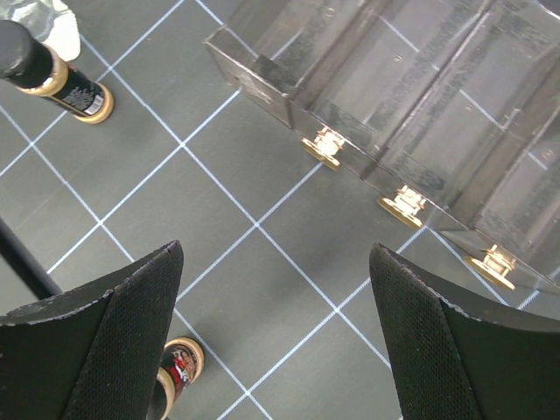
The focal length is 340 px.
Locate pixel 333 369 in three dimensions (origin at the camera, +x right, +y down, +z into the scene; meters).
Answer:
(0.046, 0.140, 0.298)

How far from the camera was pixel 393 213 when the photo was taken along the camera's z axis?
0.924 ft

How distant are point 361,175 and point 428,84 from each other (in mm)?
106

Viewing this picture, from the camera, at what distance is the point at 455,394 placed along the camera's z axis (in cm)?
7.7

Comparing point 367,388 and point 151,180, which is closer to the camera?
point 367,388

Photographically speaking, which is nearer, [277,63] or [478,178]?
[478,178]

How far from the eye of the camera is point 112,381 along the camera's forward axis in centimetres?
8.8

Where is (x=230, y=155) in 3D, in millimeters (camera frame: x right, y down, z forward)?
(-47, -51, 319)

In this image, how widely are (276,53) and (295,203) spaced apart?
0.143 m

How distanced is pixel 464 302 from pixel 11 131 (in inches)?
16.43

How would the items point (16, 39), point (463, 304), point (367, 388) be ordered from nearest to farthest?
point (463, 304), point (16, 39), point (367, 388)

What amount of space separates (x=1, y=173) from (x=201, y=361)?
27.1cm

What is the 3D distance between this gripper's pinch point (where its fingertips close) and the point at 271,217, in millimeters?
163

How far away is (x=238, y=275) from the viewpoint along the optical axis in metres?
0.311

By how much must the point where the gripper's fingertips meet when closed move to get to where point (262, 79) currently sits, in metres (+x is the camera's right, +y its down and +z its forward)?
(-0.011, -0.116, 0.106)

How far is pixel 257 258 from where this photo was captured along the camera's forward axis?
1.018ft

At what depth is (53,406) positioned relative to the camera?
69 mm

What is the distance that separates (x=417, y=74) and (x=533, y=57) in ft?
0.336

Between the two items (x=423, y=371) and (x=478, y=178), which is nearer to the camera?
(x=423, y=371)

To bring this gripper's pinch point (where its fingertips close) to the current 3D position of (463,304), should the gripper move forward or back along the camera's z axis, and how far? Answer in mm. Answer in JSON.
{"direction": "back", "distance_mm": 67}

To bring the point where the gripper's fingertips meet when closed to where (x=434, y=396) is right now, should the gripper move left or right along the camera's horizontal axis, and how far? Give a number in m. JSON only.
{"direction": "right", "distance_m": 0.042}

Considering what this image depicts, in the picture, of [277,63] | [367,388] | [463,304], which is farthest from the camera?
[277,63]

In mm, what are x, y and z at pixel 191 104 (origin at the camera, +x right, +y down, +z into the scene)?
(-86, -100, 326)

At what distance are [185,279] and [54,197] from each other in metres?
0.154

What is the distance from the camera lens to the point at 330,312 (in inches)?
11.88

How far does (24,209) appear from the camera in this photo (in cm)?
33.2

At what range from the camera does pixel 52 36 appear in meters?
0.339
